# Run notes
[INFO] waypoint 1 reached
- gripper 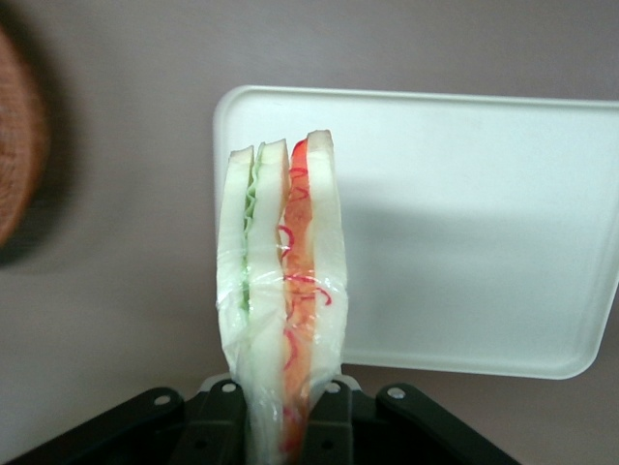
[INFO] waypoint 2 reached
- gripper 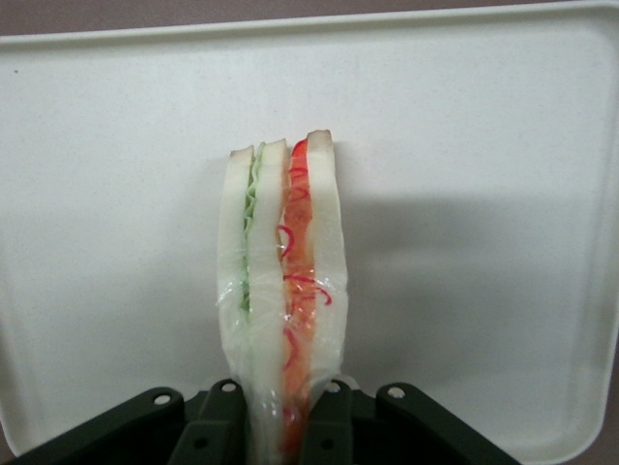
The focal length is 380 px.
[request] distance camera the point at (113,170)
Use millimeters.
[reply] Around 208 millimeters.
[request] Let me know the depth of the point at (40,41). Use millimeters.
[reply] Around 192 millimeters.
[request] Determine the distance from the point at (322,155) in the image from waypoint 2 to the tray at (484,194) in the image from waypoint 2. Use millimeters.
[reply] Around 97 millimeters.
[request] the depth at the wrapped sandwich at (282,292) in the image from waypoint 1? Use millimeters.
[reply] Around 124 millimeters.
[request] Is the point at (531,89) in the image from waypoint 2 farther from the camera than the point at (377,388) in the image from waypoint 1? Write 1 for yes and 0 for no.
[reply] 0
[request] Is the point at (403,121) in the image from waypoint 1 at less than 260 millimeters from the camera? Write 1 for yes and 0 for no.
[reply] 0
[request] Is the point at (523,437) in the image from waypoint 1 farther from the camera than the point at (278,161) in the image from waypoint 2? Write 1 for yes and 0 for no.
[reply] 1
